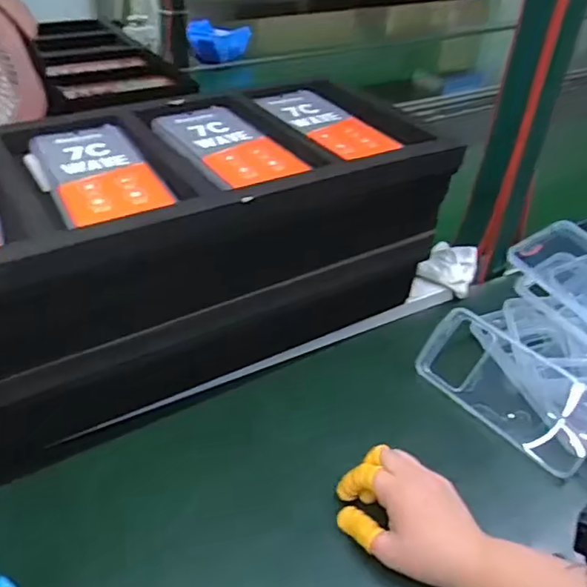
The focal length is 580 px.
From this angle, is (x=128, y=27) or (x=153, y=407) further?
(x=128, y=27)

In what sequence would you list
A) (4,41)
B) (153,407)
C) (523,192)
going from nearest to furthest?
(153,407) < (523,192) < (4,41)

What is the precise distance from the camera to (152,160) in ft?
1.567

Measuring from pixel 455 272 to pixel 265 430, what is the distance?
11.36 inches

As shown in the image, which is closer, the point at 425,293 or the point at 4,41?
the point at 425,293

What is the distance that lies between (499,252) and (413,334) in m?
0.136

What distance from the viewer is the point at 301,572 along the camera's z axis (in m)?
0.421

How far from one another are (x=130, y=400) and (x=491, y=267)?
16.94 inches

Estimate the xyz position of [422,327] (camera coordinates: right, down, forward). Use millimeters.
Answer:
(147, 39, 661)

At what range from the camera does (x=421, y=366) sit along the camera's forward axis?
57.9 centimetres

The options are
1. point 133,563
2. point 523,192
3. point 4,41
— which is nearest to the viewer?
point 133,563

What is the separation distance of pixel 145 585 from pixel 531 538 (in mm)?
329

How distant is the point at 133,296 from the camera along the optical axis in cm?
44.7

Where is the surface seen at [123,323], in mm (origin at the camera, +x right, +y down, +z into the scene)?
(-132, 23, 450)

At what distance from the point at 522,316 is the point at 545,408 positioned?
0.345 ft

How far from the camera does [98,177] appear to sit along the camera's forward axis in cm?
44.9

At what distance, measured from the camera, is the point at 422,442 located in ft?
1.961

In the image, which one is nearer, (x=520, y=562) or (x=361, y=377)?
(x=520, y=562)

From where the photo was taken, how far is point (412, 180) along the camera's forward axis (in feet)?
1.617

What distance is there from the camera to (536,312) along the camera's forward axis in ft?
1.967

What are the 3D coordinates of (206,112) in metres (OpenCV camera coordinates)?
(-0.084, -0.175, 0.561)

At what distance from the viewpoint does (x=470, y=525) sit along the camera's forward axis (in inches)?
16.61

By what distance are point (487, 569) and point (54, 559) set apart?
1.009 ft
